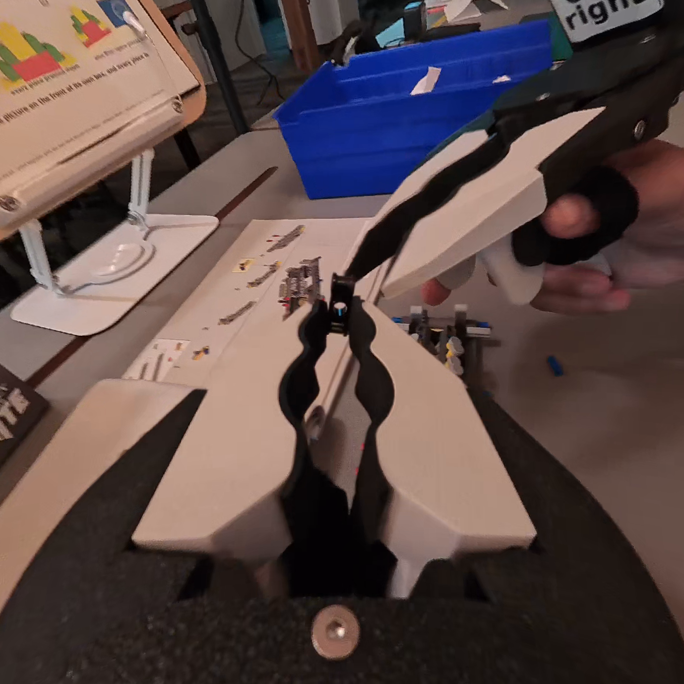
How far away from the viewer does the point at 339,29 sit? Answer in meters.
Roughly 4.490 meters.
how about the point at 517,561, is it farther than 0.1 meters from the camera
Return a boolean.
false
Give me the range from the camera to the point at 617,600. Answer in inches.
2.2 inches.
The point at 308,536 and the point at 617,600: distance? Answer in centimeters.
About 18.2 centimeters, straight-line.
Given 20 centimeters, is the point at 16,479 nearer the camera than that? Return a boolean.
false
